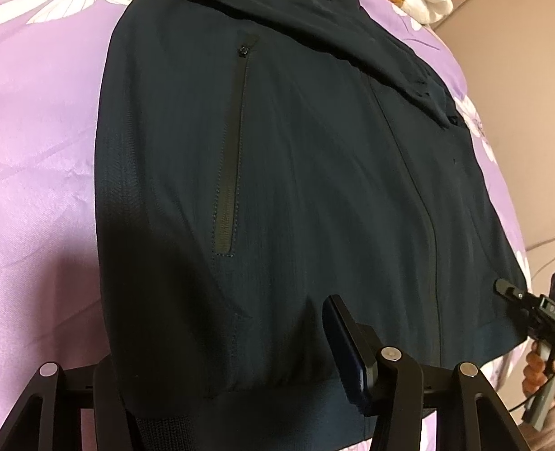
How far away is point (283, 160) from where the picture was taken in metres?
0.163

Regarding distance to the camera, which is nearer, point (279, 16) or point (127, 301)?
point (127, 301)

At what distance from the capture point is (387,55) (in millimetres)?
310

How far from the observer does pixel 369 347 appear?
8.2 centimetres

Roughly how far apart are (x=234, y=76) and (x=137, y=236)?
13.3cm

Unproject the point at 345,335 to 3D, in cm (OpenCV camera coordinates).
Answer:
(2.4, 3.8, 8.8)

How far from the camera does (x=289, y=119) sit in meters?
0.182

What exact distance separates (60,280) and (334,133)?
19.7 centimetres

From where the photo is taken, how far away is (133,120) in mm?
121

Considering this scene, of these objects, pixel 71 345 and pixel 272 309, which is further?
pixel 272 309

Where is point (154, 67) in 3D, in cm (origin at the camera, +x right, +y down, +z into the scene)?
(-7.5, -9.9, 14.1)

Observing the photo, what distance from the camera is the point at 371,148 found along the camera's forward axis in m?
0.219

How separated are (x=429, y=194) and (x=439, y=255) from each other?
0.062 meters

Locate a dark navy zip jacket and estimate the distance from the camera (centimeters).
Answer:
[307, 154], 17.6 centimeters

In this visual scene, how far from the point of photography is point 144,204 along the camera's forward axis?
110 mm

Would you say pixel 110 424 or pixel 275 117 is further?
pixel 275 117

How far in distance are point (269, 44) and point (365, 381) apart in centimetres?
25.6

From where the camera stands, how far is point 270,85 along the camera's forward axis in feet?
0.616
